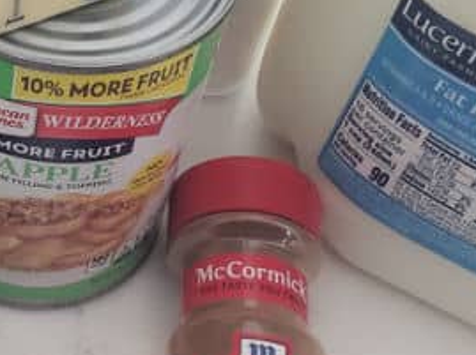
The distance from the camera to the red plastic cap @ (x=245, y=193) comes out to 18.3 inches.
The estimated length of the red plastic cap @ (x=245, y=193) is 1.5 inches.
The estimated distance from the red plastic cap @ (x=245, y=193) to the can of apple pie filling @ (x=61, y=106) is 2.7 inches.
